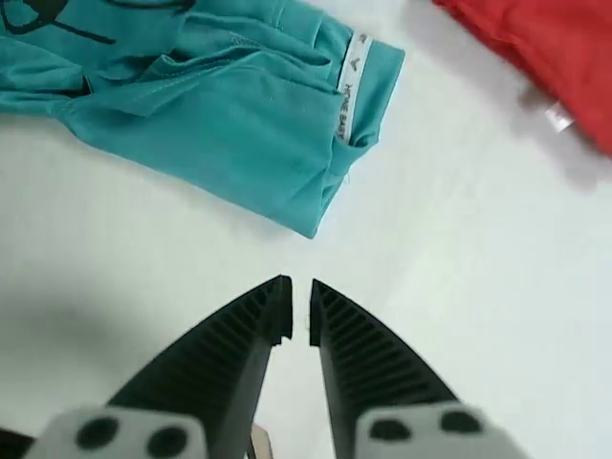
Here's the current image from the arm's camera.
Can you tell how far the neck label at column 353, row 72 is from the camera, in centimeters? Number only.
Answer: 23.0
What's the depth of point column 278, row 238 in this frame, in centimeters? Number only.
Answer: 25.0
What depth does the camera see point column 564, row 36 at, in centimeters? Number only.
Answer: 22.0
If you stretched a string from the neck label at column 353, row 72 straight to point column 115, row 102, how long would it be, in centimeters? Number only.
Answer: 12.2
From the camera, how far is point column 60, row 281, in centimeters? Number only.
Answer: 24.7
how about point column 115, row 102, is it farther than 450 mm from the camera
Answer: nope
